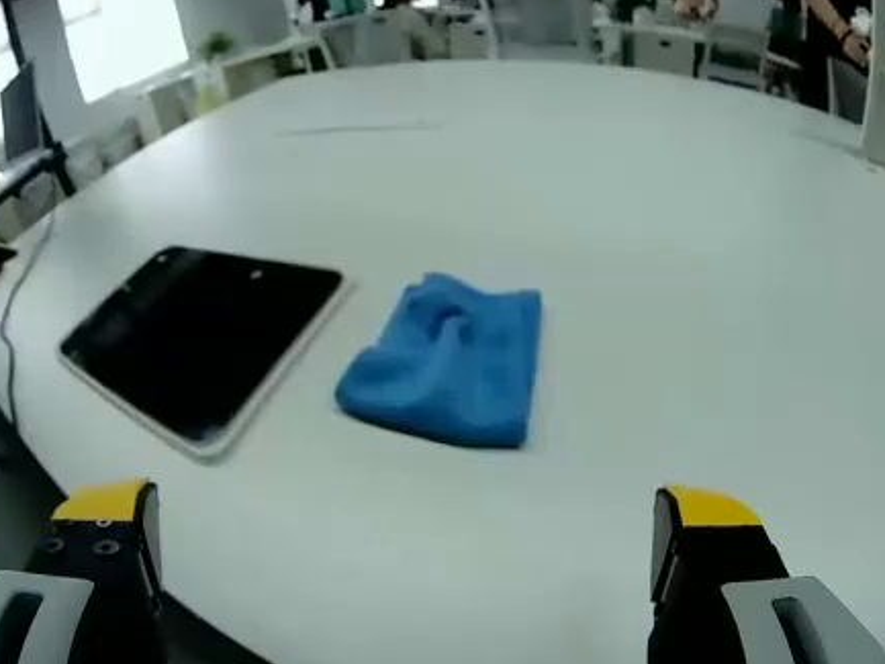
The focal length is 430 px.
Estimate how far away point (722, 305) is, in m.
0.223
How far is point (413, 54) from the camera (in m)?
1.939
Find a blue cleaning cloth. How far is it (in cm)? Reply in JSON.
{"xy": [448, 374], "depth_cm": 20.7}
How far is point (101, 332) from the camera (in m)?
0.307
